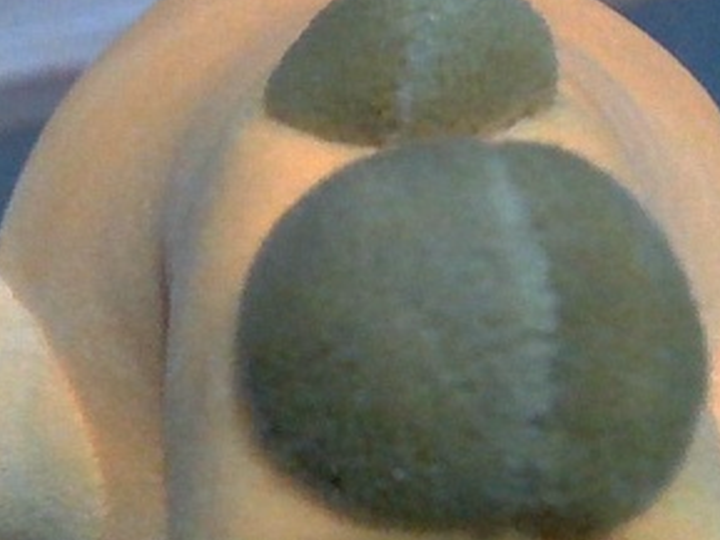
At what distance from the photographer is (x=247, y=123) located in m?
0.075

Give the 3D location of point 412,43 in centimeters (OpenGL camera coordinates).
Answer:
(0.3, 1.5, -6.5)

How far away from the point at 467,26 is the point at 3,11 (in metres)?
0.273

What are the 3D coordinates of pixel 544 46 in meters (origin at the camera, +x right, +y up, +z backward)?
(0.013, 0.016, -0.070)

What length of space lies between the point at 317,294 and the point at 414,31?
20 mm

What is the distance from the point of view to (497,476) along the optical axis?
5.3 centimetres

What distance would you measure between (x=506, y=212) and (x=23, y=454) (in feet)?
0.273

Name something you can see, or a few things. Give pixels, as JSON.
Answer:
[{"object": "orange-yellow plush animal", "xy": [165, 332]}]

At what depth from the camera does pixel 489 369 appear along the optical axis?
5.3cm

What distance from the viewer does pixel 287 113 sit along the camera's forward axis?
0.071 meters

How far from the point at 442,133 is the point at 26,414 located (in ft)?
0.251

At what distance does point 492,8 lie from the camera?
6.8 centimetres

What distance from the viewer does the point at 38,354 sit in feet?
0.398

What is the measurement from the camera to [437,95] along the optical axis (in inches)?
2.54

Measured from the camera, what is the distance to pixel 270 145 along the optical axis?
0.234 ft
